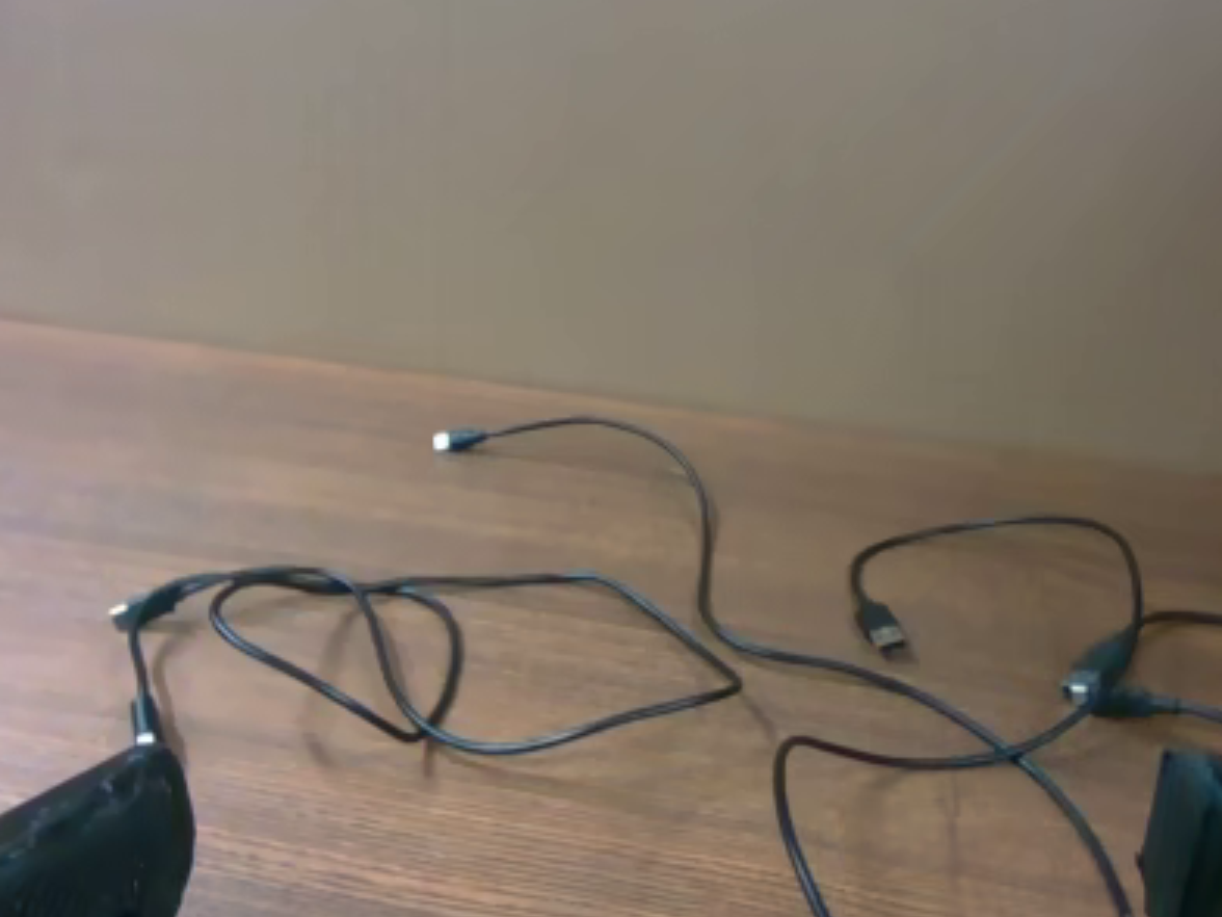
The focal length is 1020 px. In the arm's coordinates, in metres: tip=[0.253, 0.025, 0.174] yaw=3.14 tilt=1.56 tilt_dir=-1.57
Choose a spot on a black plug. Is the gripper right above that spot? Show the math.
Black plug: at (877, 622)
Going straight down, the gripper lands: below the picture
Offset right in the picture ≈ 0.100 m
Offset up in the picture ≈ 0.293 m
Picture right, in the arm's axes = (cos(yaw), sin(yaw)) = (cos(3.14), sin(3.14)) = (-1.000, 0.002)
Picture up, in the arm's axes = (-sin(yaw), cos(yaw)) = (-0.002, -1.000)
Move = offset right * picture right + offset up * picture up = 0.100 * (-1.000, 0.002) + 0.293 * (-0.002, -1.000) = (-0.101, -0.293) m
Goal = tip + move = (0.253, 0.025) + (-0.101, -0.293) = (0.152, -0.268) m
Length of the move = sqrt((-0.101)^2 + (-0.293)^2) = 0.310 m
Lined up (within 0.02 m)? 0.310 >= 0.02, so no
